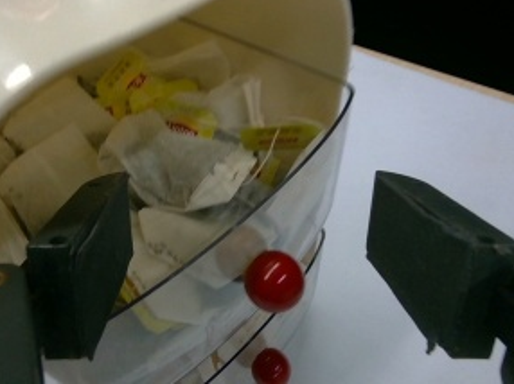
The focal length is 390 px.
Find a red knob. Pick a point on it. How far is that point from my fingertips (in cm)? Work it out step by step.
Where the fingertips would meet: pixel (252, 194), depth ≈ 11.4 cm
Red knob: pixel (274, 279), depth ≈ 10.2 cm
Ahead = object depth − fingertip depth = 10.2 − 11.4 = -1.2 cm
Right of the fingertips ≈ 0.5 cm
Down from the fingertips ≈ 2.1 cm
Distance = √(ahead² + right² + down²) = √((-1.2)² + 0.5² + 2.1²) = 2.5 cm
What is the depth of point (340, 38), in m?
0.122
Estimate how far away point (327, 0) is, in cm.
10.9
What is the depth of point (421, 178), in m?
0.310
